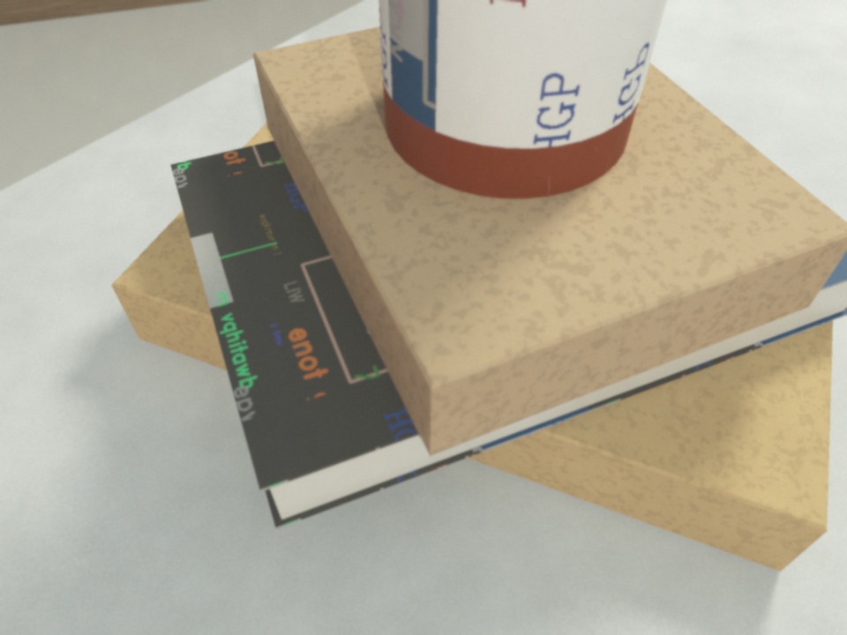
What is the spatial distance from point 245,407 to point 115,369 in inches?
3.66

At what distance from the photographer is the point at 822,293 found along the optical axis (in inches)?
7.53

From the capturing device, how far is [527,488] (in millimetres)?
202

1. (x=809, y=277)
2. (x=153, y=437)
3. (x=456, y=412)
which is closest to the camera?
(x=456, y=412)

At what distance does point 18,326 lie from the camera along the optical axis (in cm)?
24.1

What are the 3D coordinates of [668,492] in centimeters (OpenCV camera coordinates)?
(6.4, 4.6, 17.9)

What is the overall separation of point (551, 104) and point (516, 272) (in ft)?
0.120

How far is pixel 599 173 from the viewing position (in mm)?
169

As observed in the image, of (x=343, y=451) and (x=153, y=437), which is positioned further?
(x=153, y=437)

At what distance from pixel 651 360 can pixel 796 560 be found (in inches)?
3.12

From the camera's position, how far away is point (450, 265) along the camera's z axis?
0.495 ft

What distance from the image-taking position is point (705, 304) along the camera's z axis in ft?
0.503

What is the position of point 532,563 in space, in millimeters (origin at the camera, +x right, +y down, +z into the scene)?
(30, 68, 188)

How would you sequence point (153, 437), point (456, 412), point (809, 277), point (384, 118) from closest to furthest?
point (456, 412) → point (809, 277) → point (384, 118) → point (153, 437)

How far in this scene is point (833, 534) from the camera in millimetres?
193

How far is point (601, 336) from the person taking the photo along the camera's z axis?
144mm

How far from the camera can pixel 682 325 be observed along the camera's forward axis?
6.15 inches

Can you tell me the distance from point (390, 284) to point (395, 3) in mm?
60

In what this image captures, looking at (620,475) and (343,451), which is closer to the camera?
(343,451)

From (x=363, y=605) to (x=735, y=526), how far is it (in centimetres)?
10.0

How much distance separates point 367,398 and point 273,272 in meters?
0.050

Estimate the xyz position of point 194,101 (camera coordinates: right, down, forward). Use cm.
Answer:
(-11.2, -10.5, 33.2)
